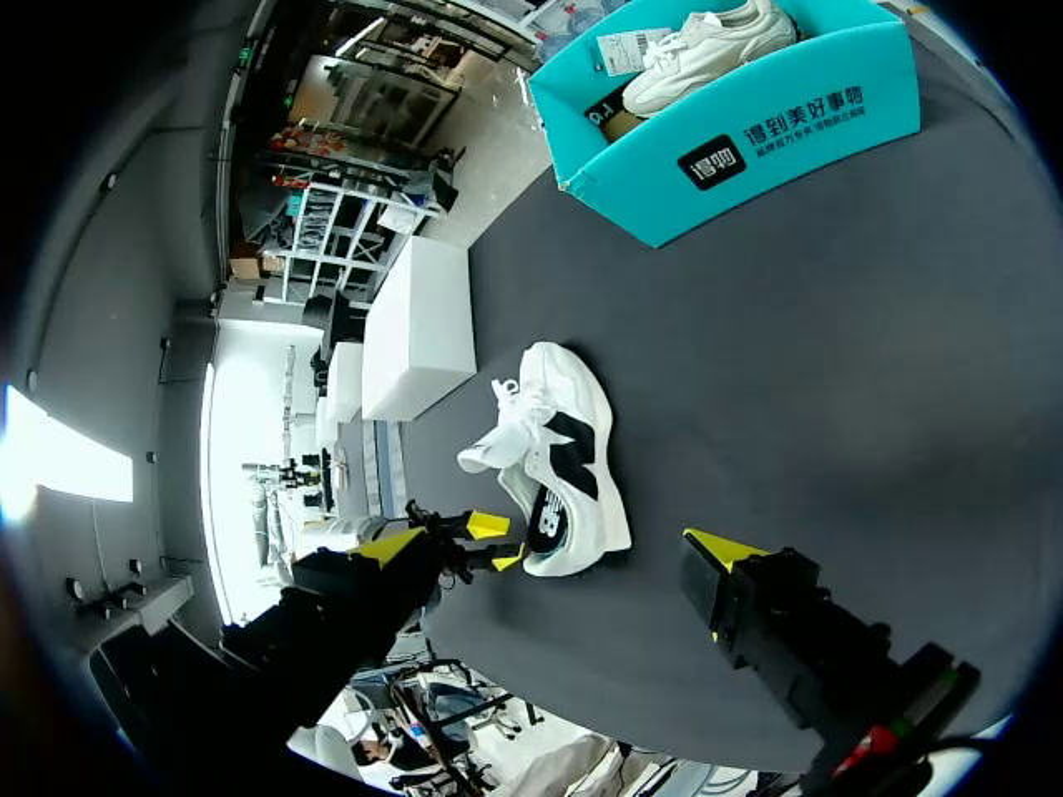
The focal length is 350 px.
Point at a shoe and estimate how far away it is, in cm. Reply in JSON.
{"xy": [548, 444], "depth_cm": 37.6}
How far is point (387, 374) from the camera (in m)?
0.65
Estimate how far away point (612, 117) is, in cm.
40.9
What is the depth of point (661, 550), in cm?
35.4
